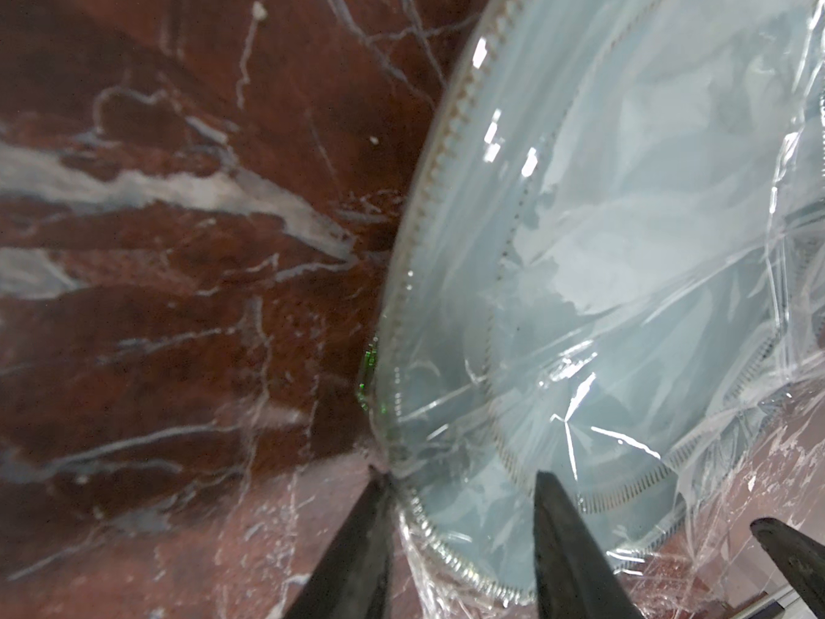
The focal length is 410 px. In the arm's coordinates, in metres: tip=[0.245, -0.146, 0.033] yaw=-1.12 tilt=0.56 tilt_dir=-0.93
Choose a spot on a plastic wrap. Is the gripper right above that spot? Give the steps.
Plastic wrap: at (687, 262)
Spot straight below the gripper: (446, 468)
Gap right in the image ≈ 0.085 m
Gap up in the image ≈ 0.035 m
Image right, in the arm's axes = (cos(yaw), sin(yaw)) = (cos(-1.12), sin(-1.12)) = (0.436, -0.900)
Image up, in the arm's axes = (-sin(yaw), cos(yaw)) = (0.900, 0.436)
Move = gap right × image right + gap up × image up = 0.085 × (0.436, -0.900) + 0.035 × (0.900, 0.436) = (0.069, -0.061) m
Target = tip + move = (0.245, -0.146) + (0.069, -0.061) = (0.314, -0.207) m
Distance to move = √(0.069² + (-0.061)²) = 0.092 m
Lined up (within 0.02 m)? 0.092 ≥ 0.02, so no
